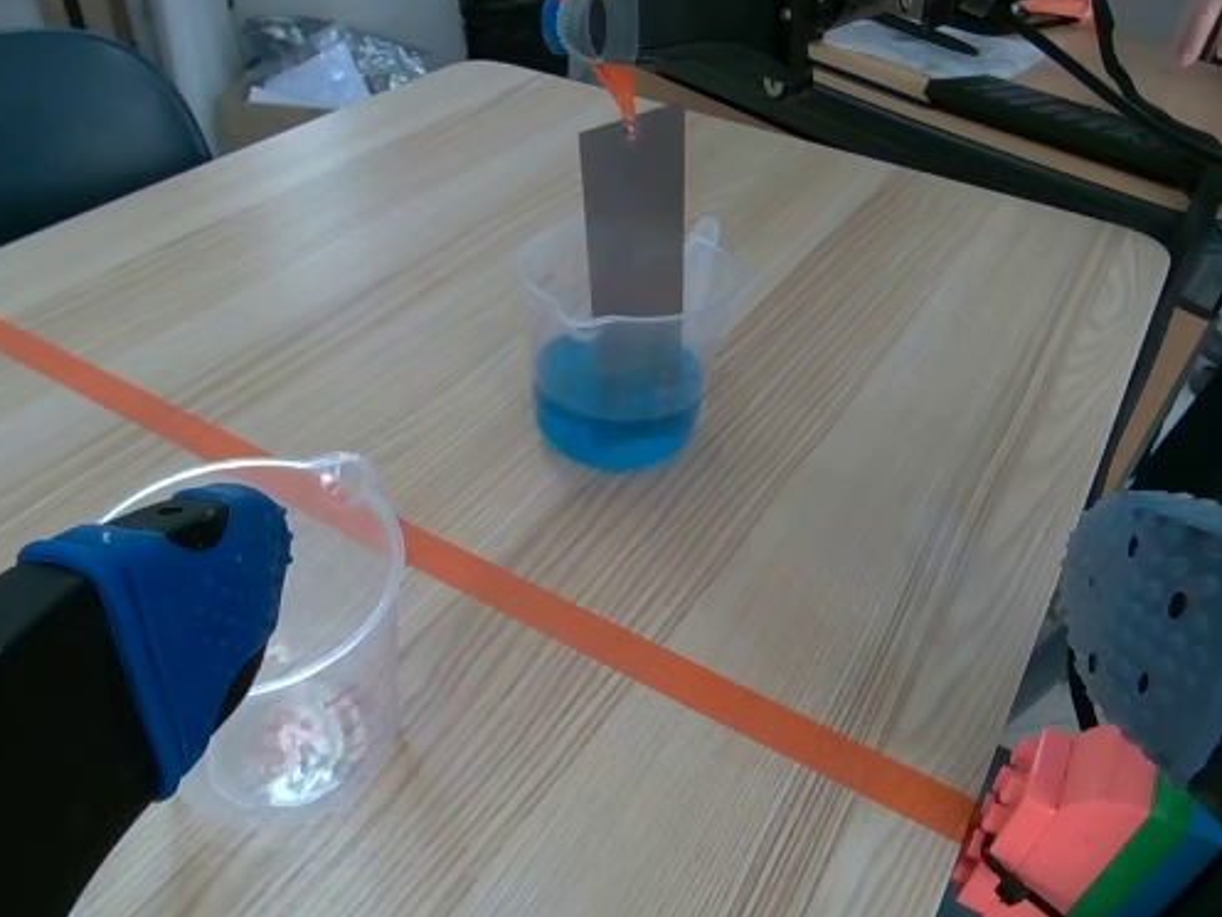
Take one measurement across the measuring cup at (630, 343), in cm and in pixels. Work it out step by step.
True span ≈ 7.6 cm
Opposite edges: (535, 343), (715, 343)
Apparent span = 715 - 535 = 180 px
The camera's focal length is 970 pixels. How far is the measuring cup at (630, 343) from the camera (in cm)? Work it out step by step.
Distance = focal length × true span / apparent span = 970 × 7.6 / 180 = 41.0 cm
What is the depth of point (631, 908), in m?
0.290
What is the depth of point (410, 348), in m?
0.513
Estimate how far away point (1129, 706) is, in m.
0.099
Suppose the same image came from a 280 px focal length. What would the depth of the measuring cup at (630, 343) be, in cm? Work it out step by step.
Distance = focal length × true span / apparent span = 280 × 7.6 / 180 = 11.8 cm
